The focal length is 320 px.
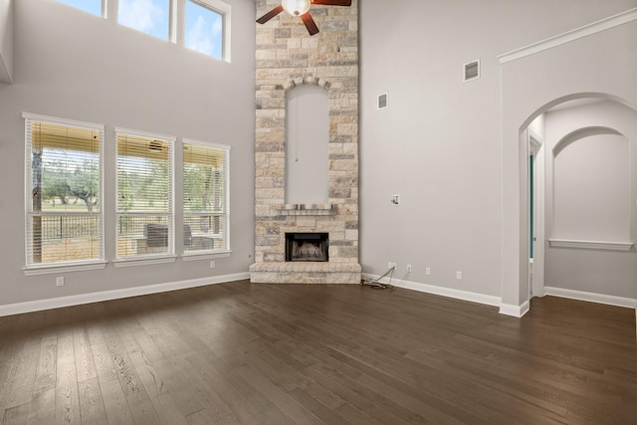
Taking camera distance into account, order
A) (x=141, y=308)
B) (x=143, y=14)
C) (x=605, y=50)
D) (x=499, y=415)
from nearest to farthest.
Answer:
(x=499, y=415), (x=605, y=50), (x=141, y=308), (x=143, y=14)

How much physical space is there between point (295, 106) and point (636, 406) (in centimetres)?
580

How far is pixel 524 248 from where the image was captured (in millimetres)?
3965

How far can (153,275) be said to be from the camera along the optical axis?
198 inches

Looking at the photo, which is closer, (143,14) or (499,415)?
(499,415)

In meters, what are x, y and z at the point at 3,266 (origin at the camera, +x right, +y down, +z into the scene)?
(-3.76, 0.64, 3.85)

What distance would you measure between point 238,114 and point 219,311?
3.61 metres

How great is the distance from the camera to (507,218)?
13.2ft

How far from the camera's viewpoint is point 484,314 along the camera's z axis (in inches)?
157

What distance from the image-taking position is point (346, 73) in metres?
6.04

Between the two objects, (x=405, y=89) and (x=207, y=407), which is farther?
(x=405, y=89)

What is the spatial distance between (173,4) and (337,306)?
553 centimetres

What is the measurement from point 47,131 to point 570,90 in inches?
247

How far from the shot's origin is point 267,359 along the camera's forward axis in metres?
2.75

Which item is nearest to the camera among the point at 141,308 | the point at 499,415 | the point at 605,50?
the point at 499,415

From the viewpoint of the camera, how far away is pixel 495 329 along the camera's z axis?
3469mm

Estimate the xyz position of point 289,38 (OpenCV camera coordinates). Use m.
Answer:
(-0.55, -3.29, 6.09)

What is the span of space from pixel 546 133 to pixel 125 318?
6515 millimetres

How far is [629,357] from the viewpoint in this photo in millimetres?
2820

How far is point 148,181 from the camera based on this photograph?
5.04m

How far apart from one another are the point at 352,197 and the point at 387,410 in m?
4.23

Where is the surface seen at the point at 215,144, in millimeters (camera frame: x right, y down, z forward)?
(-1819, -1195, 5691)
